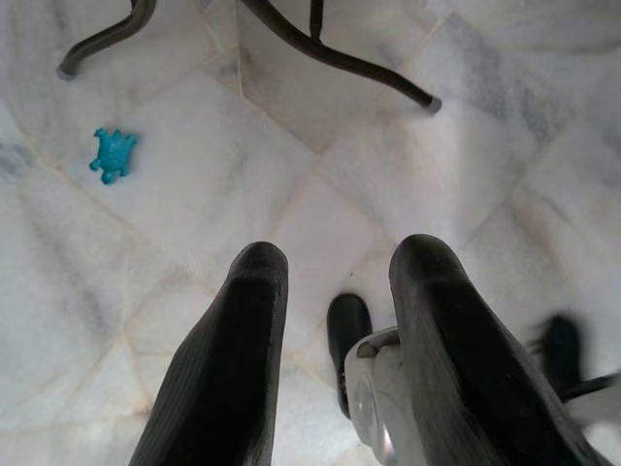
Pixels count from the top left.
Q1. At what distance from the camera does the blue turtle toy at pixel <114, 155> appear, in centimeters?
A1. 62.1

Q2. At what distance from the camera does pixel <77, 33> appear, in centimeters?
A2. 64.9

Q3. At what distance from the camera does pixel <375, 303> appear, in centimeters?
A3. 62.1

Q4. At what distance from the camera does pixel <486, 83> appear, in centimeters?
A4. 63.6

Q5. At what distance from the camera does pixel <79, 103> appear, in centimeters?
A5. 64.2

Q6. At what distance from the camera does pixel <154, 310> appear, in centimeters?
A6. 62.8

